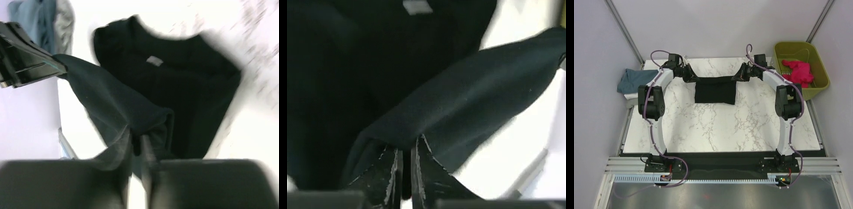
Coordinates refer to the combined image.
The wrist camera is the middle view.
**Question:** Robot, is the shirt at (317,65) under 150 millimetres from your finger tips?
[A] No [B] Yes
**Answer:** B

